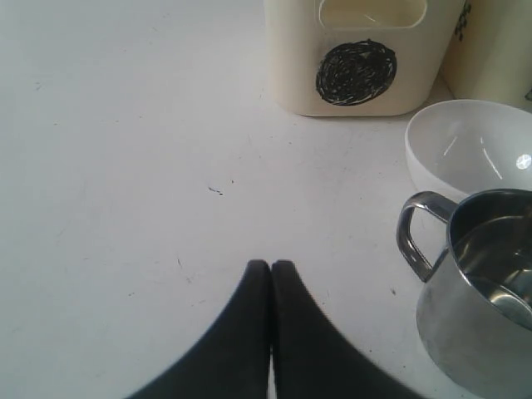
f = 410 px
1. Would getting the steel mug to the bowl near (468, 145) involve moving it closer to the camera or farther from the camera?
farther
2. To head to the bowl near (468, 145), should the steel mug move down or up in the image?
up
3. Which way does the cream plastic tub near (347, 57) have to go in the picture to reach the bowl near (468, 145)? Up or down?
down
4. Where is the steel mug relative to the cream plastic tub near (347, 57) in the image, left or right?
right
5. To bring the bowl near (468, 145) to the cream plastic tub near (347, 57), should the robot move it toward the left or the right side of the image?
left
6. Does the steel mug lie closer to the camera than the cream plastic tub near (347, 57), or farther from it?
closer
